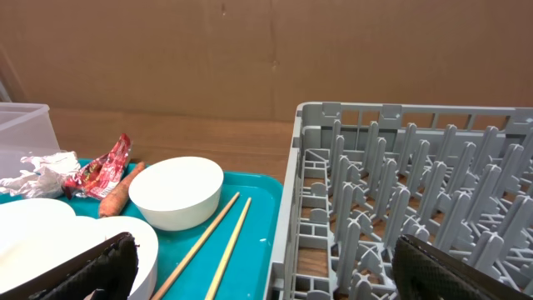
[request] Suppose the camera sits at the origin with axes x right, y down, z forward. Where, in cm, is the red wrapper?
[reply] (-25.9, 4.6, 41.6)
